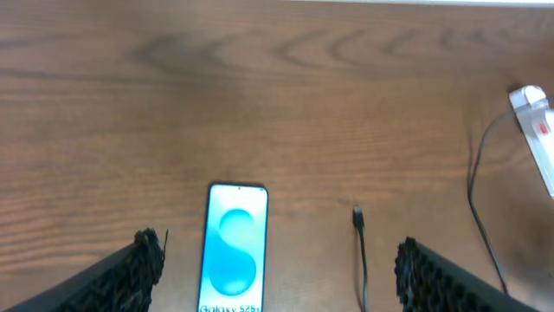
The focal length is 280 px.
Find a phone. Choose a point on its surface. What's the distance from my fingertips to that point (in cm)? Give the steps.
Where the fingertips would meet: pixel (276, 255), depth ≈ 9.5 cm
Phone: pixel (235, 234), depth ≈ 34.2 cm
Ahead = object depth − fingertip depth = 34.2 − 9.5 = 24.7 cm
Right of the fingertips ≈ -5.2 cm
Down from the fingertips ≈ 6.1 cm
Straight-line distance = √(ahead² + right² + down²) = √(24.7² + (-5.2)² + 6.1²) = 26.0 cm
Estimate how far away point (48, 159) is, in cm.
32.0
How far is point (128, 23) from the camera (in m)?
0.384
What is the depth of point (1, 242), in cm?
29.1
